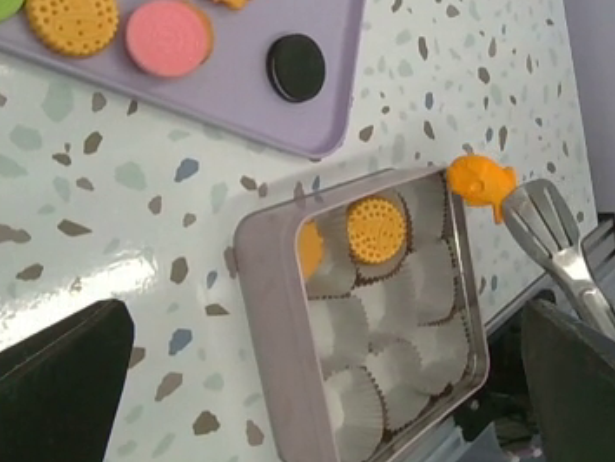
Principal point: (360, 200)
Identify the cookies and give its position relative to the camera as x, y, z in cm, using the axes x right, y down, z forward.
-14.8, -9.8, 34.7
